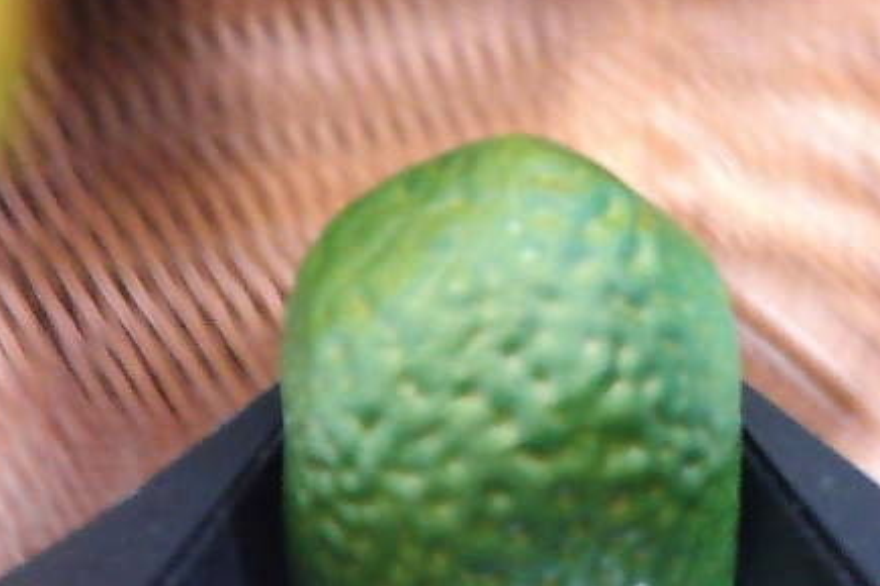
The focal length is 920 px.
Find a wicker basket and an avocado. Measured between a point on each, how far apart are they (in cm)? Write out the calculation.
Wicker basket: pixel (454, 87), depth: about 18.1 cm
Avocado: pixel (512, 397), depth: about 7.8 cm
Offset across the image: about 3.7 cm
Depth offset = 18.1 - 7.8 = 10.3 cm
Straight-line distance = sqrt(offset across the image^2 + depth offset^2) = sqrt(3.7^2 + 10.3^2) = 10.9 cm
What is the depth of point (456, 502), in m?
0.077
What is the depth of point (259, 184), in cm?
18.0
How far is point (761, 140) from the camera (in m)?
0.165
